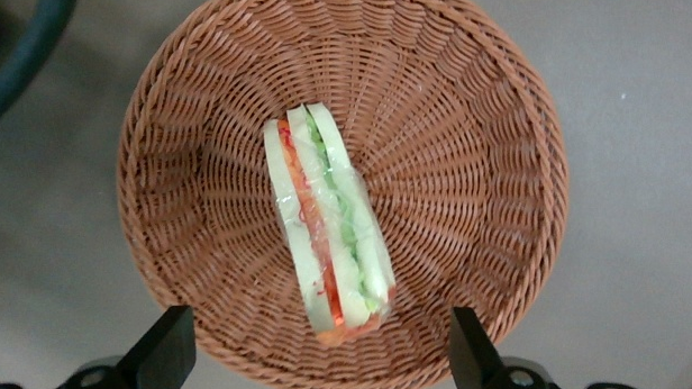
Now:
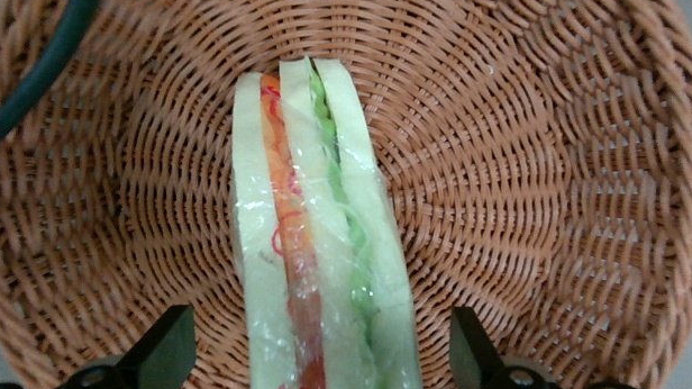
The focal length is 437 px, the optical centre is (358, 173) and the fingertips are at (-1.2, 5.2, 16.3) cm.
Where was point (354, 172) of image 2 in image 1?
[338, 171]
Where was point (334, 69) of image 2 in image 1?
[319, 110]
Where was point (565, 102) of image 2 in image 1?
[472, 99]
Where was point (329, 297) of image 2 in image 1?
[331, 238]
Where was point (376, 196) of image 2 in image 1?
[352, 182]
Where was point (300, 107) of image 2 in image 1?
[302, 138]
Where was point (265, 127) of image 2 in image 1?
[285, 153]
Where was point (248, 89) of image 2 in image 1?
[271, 131]
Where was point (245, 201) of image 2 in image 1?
[281, 198]
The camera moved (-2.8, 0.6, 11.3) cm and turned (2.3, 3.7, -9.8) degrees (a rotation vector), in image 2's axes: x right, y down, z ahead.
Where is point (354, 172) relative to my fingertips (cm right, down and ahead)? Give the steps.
Match in image 1: (338, 171)
Lens distortion: small
With the camera's turn undone = (338, 171) rotated by (-2.3, -3.7, 9.8) degrees = (309, 183)
Disparity in x = 309 - 354 = -45 px
Pixels from centre = 309 - 358 = -49 px
Depth = (focal length * move right - pixels from centre * move ahead) / disparity = (437 * (-2.8) - (-49) * 11.3) / (-45) = (-1223.6 - (-553.7)) / (-45) = -669.9 / (-45) = 14.9 cm
Right of the camera = (x - centre x) * depth / focal length = (354 - 358) * 14.9 / 437 = -0.1 cm
Down from the camera = (y - centre y) * depth / focal length = (172 - 173) * 14.9 / 437 = 0.0 cm
From the fingertips = (right, down, depth) - fingertips = (-0.1, 0.0, 14.9) - (-1.2, 5.2, 16.3) = (1.1, -5.2, -1.4) cm
Between the fingers? no
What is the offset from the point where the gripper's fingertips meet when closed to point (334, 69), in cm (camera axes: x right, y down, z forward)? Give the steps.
Match in image 1: (319, 110)
Lens distortion: small
With the camera's turn undone = (319, 110) rotated by (-2.3, -3.7, 9.8) degrees = (301, 119)
Disparity in y = 119 - 69 = 50 px
Pixels from centre = 119 - 173 = -54 px
Depth = (focal length * move down - pixels from centre * move ahead) / disparity = (437 * 0.6 - (-54) * 11.3) / 50 = (262.2 - (-610.2)) / 50 = 872.4 / 50 = 17.4 cm
Right of the camera = (x - centre x) * depth / focal length = (334 - 358) * 17.4 / 437 = -1.0 cm
Down from the camera = (y - centre y) * depth / focal length = (69 - 173) * 17.4 / 437 = -4.1 cm
From the fingertips = (right, down, depth) - fingertips = (-1.0, -4.1, 17.4) - (-1.2, 5.2, 16.3) = (0.2, -9.3, 1.1) cm
Between the fingers? no
